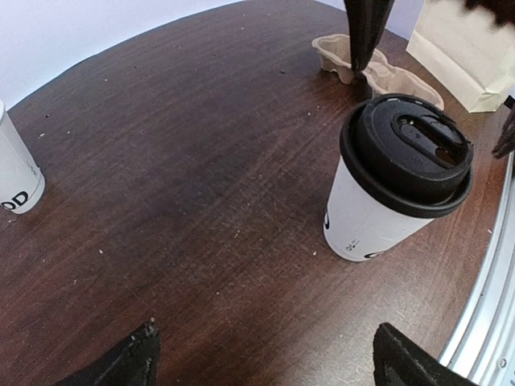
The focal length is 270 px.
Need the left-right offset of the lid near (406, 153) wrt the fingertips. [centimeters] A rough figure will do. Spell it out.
Right: seven centimetres.

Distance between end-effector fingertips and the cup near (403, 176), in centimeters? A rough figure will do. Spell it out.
Ten centimetres.

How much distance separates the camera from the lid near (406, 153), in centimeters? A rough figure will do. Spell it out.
Thirteen centimetres.

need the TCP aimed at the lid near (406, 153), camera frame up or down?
Up.

